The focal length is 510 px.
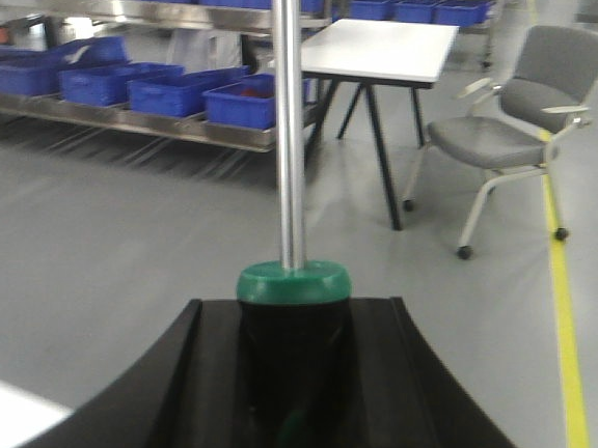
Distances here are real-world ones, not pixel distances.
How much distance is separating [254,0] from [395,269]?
1266mm

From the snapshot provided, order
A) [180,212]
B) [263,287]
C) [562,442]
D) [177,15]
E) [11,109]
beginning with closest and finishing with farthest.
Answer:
[263,287], [562,442], [177,15], [180,212], [11,109]

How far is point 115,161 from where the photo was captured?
2.940 meters

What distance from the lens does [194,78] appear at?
2914 millimetres

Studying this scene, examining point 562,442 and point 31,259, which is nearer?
point 562,442

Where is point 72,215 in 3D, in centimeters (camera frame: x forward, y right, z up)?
(240.4, -105.8, 4.2)

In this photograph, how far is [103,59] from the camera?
3246mm

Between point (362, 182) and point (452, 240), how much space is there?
2.152 ft

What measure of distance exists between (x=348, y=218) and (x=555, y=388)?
3.696ft

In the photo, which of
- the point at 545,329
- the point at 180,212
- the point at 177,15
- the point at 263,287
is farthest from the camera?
the point at 180,212

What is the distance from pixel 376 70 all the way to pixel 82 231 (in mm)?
1440

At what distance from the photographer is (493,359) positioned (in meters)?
1.665

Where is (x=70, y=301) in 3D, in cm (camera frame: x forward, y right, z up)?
(187.4, -82.6, -27.9)

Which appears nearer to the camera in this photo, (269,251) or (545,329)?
(545,329)

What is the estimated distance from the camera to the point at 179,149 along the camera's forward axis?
3105 millimetres

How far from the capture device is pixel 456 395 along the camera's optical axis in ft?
0.263

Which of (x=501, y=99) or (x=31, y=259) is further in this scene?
(x=501, y=99)

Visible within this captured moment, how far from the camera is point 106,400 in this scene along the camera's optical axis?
0.077 metres

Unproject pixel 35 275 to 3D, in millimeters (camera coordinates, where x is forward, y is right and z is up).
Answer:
(2002, -1016, -198)

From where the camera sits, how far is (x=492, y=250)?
7.221 feet

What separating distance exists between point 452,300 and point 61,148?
2.423 meters

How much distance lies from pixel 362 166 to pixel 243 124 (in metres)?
0.819

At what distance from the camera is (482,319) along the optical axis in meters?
1.819
